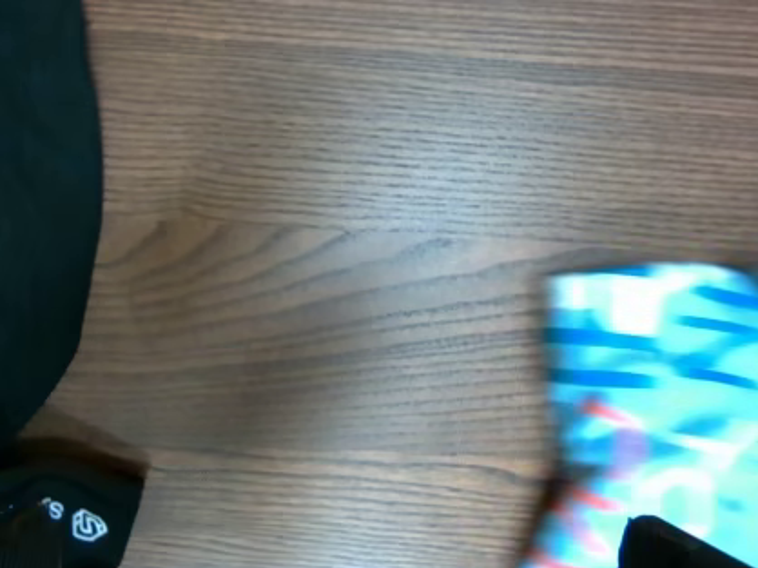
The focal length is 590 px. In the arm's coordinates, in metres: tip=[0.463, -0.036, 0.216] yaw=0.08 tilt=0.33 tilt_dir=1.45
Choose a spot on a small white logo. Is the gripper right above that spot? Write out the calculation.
Small white logo: pixel (89, 527)
Where the gripper would land: (313, 336)
Gap right in the image ≈ -0.118 m
Gap up in the image ≈ -0.099 m
Image right, in the arm's axes = (cos(yaw), sin(yaw)) = (cos(0.08), sin(0.08)) = (0.997, 0.080)
Image up, in the arm's axes = (-sin(yaw), cos(yaw)) = (-0.080, 0.997)
Move = gap right · image right + gap up · image up = -0.118 · (0.997, 0.080) + (-0.099) · (-0.080, 0.997) = (-0.110, -0.108) m
Goal = tip + move = (0.463, -0.036) + (-0.110, -0.108) = (0.353, -0.144) m
Length of the move = √((-0.110)² + (-0.108)²) = 0.154 m
Lined up (within 0.02 m)? 0.154 ≥ 0.02, so no
